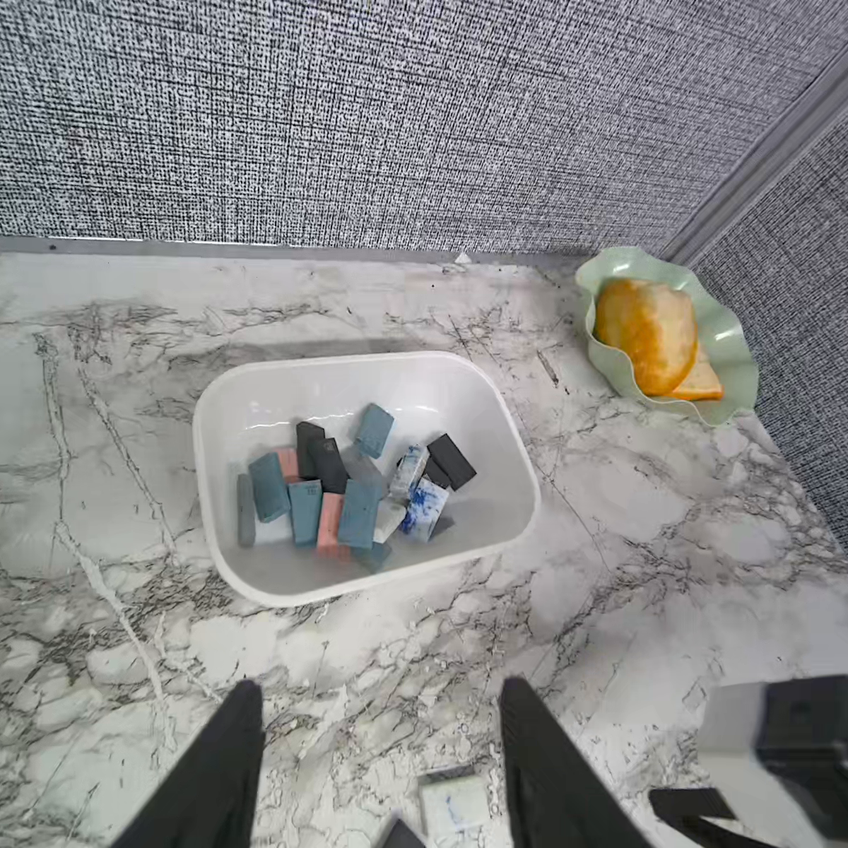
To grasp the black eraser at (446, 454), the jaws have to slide right.
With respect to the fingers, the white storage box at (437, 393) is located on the right.
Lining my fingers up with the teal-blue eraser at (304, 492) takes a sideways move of 5.0 cm to the left.
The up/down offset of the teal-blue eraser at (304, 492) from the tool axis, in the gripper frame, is 10.7 cm down.
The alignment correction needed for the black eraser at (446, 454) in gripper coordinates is 6.4 cm to the right and 11.5 cm down.
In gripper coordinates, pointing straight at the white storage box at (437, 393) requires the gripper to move down.
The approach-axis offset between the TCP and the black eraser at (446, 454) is 29.8 cm.
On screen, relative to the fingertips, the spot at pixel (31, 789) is lower.
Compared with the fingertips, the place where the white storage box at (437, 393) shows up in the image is higher.
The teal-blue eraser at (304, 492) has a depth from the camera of 34.9 cm.
